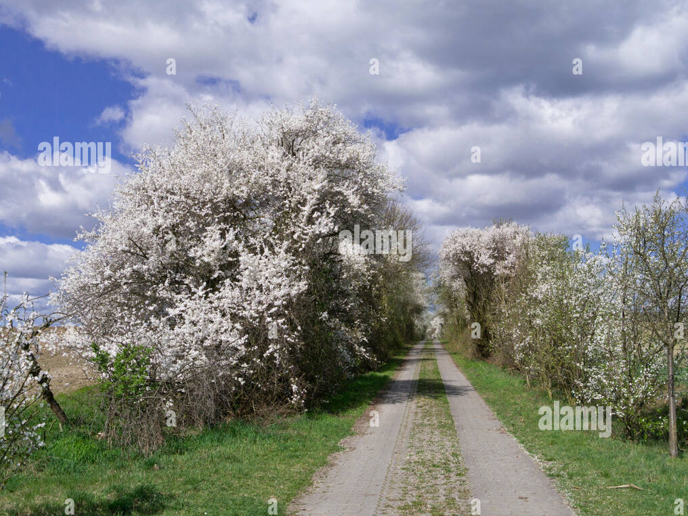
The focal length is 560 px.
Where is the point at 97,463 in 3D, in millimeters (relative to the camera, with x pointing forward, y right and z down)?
(10063, -4371, 3664)

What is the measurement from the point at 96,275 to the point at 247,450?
23.1ft

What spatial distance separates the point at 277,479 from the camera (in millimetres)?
9289

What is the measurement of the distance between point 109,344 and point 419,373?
18.9 m

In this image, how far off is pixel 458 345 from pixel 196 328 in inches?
1307

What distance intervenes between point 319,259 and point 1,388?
12.4m

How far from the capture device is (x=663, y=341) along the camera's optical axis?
11.3 m

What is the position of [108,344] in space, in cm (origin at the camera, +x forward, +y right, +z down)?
(1295, -536, 197)

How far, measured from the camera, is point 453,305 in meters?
45.9

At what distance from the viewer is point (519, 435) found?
13.0 metres

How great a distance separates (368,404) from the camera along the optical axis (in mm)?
18233

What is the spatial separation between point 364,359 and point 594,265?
1505 cm

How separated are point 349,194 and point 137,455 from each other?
1101 centimetres

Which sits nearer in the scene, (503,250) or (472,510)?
(472,510)

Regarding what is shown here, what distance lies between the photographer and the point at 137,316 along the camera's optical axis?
48.6 feet

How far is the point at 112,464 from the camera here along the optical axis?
32.8 feet

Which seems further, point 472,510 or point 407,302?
point 407,302

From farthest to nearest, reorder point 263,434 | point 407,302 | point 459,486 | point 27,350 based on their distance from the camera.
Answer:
point 407,302, point 263,434, point 459,486, point 27,350

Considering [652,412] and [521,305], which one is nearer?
[652,412]

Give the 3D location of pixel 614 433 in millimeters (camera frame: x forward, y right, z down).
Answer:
(13704, 6903, 4464)

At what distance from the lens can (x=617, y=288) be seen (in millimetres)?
12596

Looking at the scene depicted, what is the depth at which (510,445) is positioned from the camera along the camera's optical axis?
11848 mm

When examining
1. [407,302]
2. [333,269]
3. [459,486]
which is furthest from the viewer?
[407,302]
